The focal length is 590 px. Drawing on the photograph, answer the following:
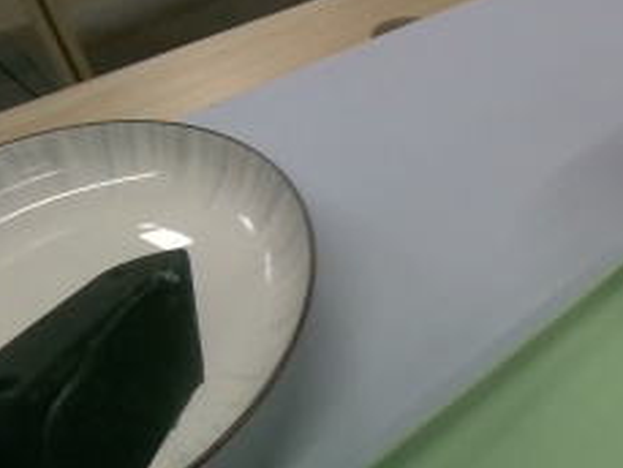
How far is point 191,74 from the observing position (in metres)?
0.40

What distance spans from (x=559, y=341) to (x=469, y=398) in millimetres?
43

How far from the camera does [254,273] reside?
0.24m

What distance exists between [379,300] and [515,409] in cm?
6.8

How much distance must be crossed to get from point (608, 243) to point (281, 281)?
0.456 feet

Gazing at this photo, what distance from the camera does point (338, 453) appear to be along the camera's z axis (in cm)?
19.7

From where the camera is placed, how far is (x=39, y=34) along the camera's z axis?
1.32 m

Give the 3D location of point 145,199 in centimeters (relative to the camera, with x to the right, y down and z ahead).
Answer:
(-7.0, -1.5, 27.3)

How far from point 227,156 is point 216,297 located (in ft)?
0.21

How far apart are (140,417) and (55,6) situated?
1426 mm

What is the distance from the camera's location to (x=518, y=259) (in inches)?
9.39

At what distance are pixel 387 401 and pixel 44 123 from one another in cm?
27.8

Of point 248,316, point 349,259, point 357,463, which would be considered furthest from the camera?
point 349,259

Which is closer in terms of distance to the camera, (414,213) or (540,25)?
(414,213)

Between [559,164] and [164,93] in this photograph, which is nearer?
[559,164]

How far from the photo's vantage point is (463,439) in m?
0.19

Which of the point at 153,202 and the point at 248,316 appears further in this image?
the point at 153,202

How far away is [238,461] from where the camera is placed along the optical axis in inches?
7.92

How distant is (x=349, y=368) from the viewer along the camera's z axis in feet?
0.71

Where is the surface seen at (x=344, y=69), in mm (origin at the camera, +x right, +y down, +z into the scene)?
(20, -95, 342)

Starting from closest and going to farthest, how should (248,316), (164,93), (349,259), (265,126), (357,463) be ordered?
(357,463), (248,316), (349,259), (265,126), (164,93)

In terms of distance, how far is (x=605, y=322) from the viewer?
0.684 feet

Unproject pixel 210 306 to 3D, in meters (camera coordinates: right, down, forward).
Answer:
(-0.037, 0.028, 0.236)
